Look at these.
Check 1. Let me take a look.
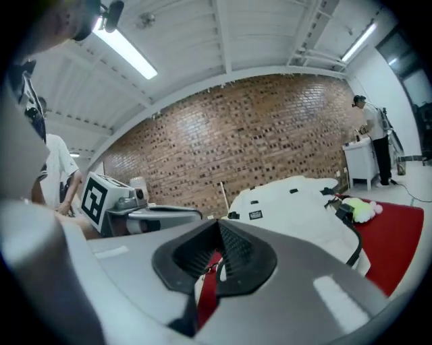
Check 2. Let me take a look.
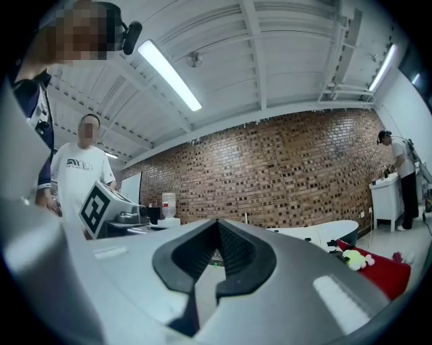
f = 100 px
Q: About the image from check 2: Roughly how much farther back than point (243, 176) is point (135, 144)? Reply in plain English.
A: Around 3.1 feet, I think.
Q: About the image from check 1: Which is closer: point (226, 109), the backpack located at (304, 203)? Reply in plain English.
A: Going with the backpack located at (304, 203).
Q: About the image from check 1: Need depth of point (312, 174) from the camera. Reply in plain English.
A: Roughly 4.0 feet from the viewpoint.
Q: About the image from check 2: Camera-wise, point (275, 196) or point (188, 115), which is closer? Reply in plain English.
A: Point (275, 196), I think.
